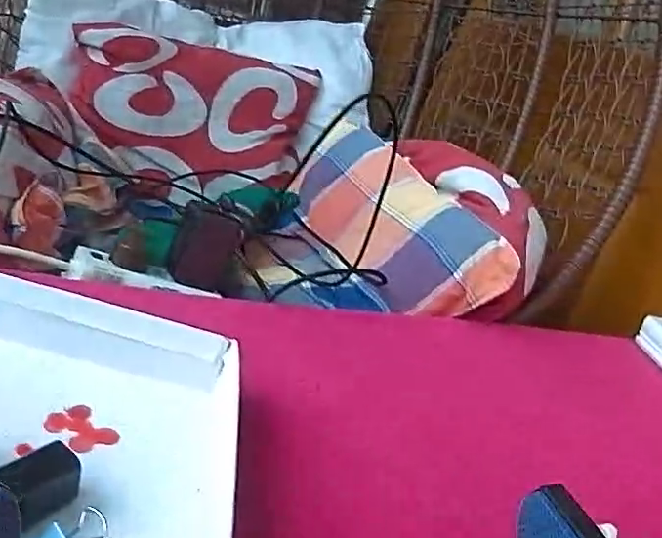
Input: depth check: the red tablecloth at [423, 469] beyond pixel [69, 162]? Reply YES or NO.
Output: NO
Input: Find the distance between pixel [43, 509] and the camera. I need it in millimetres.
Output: Estimated at 221 millimetres.
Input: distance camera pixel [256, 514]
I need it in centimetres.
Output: Roughly 28.3 centimetres from the viewpoint.
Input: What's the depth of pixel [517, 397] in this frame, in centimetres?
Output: The depth is 47.4 centimetres.
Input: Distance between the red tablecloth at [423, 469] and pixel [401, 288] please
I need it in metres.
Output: roughly 0.259 metres
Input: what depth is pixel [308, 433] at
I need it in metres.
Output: Maybe 0.355 metres.
